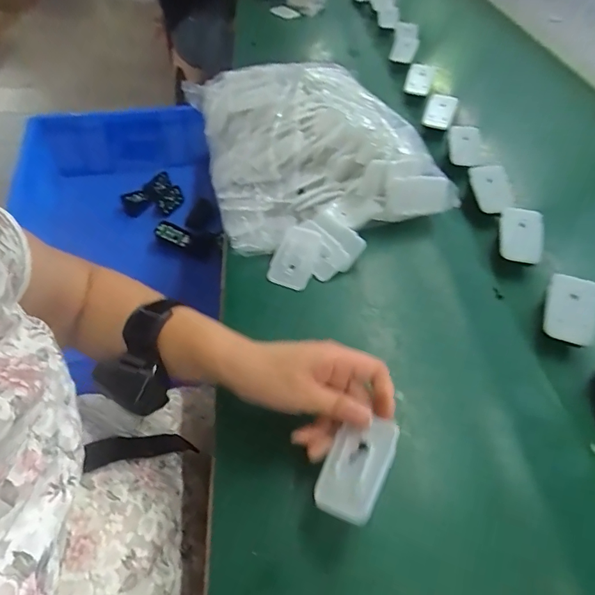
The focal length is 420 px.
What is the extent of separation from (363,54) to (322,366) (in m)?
0.720

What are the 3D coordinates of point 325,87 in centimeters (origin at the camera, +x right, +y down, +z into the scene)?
(3.3, -25.1, 50.2)

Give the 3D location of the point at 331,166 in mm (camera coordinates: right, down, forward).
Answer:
(39, -153, 488)

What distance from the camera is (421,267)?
1.490ft

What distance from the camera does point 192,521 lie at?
38.4 cm

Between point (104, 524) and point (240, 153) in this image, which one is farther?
point (240, 153)

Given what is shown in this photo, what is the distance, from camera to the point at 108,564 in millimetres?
285

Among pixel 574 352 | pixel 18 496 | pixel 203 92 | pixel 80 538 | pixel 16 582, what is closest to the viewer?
pixel 16 582

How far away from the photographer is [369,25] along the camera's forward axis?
842 mm

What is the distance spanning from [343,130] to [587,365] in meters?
0.335

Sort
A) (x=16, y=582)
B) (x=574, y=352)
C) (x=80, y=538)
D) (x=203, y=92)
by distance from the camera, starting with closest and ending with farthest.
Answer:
(x=16, y=582), (x=80, y=538), (x=574, y=352), (x=203, y=92)

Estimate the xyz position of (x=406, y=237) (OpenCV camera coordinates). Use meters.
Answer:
(0.126, -0.070, 0.485)

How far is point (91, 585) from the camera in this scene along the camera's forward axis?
27.4cm

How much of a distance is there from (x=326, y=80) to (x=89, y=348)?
409mm

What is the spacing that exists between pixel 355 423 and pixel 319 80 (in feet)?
1.340

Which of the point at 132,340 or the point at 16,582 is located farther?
the point at 132,340

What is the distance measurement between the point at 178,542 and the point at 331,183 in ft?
1.270

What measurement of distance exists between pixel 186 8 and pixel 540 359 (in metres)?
1.249

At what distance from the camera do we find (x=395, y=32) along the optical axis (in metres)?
0.786

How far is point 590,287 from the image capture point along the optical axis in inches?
15.79

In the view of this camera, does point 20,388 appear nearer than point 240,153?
Yes

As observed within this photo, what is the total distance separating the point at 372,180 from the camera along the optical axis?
0.471 meters

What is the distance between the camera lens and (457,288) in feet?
1.456
